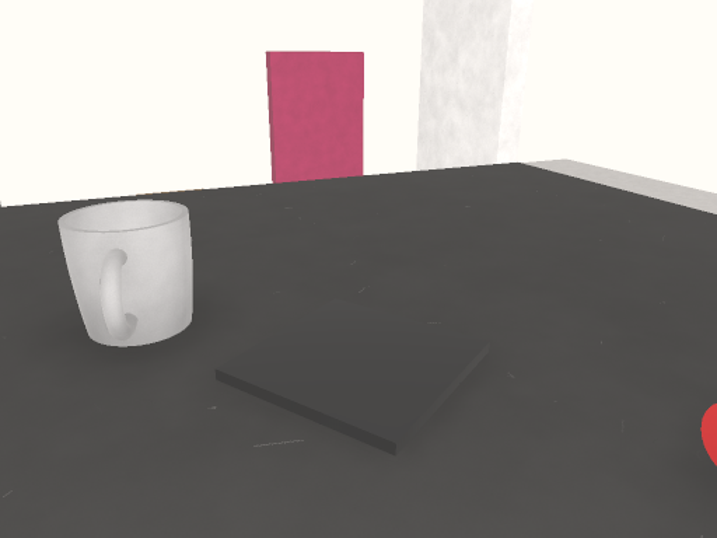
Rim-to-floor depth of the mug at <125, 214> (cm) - 6.7 centimetres
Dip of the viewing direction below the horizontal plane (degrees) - 21 degrees
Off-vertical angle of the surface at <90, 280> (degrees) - 3 degrees
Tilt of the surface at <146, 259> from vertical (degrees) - 1 degree
